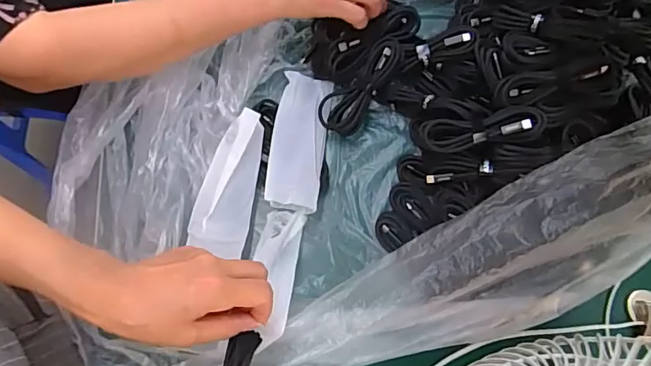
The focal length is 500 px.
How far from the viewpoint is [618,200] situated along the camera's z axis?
394 mm

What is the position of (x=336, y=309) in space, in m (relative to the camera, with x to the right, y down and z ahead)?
(0.009, 0.108, 0.423)

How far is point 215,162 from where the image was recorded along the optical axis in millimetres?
471

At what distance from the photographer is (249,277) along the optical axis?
1.197ft

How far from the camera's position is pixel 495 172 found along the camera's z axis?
1.464 ft

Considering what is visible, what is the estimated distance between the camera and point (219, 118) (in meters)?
0.474

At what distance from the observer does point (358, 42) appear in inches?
19.44

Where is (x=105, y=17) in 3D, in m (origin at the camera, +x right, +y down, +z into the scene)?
(-0.189, -0.142, 0.427)

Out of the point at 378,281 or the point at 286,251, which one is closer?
the point at 378,281

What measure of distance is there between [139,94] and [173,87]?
0.032 metres

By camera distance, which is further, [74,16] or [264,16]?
[264,16]

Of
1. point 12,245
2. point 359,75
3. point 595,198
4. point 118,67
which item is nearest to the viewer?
point 12,245

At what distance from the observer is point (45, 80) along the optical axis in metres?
0.431

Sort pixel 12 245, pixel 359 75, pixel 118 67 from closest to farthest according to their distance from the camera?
pixel 12 245, pixel 118 67, pixel 359 75

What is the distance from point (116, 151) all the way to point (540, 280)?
41.8 centimetres

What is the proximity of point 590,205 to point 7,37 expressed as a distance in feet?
1.591

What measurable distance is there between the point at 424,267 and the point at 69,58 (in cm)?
34.8

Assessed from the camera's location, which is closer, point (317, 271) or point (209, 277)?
point (209, 277)

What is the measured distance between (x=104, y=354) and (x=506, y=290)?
36.1cm

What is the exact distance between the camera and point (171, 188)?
46.4 cm

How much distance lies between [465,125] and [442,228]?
0.096 metres

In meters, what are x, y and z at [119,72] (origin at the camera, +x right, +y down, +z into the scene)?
(-0.186, -0.100, 0.446)

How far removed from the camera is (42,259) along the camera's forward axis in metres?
0.309
